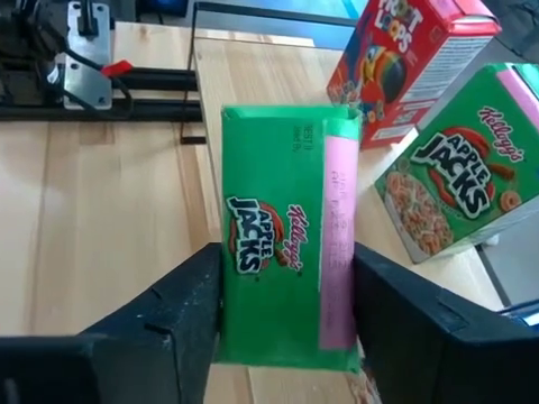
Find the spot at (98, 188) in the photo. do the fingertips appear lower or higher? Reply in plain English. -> The fingertips are lower in the photo.
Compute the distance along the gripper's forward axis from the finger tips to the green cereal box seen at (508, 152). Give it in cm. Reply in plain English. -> The green cereal box seen at (508, 152) lies ahead of the gripper tips, along the gripper axis, by 8.7 centimeters.
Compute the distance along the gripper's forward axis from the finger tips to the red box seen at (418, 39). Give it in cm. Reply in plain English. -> The red box seen at (418, 39) lies ahead of the gripper tips, along the gripper axis, by 14.9 centimeters.
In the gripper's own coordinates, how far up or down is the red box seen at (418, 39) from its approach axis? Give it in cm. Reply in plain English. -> In the end effector's frame, the vertical correction needed to align with the red box seen at (418, 39) is 6.9 centimeters up.
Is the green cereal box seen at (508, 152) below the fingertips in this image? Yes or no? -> No.
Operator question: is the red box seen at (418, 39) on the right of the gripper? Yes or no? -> Yes.
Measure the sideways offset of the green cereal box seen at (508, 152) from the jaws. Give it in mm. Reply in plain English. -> In the left-right direction, the green cereal box seen at (508, 152) is displaced from the claw by 119 millimeters to the right.
